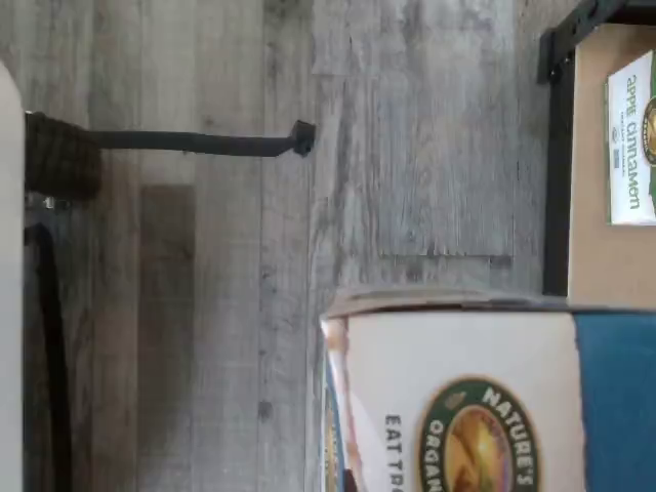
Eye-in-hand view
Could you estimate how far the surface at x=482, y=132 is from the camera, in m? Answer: 0.615 m
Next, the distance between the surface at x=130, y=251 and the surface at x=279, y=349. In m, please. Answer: 0.179 m
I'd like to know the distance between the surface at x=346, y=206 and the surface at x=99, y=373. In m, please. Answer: 0.299 m
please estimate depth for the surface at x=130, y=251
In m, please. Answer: 0.623 m
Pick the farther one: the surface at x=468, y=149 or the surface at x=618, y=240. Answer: The surface at x=468, y=149
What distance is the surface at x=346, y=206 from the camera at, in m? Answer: 0.615 m
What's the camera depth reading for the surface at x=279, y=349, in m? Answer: 0.614 m
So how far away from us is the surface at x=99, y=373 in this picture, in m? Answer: 0.623 m
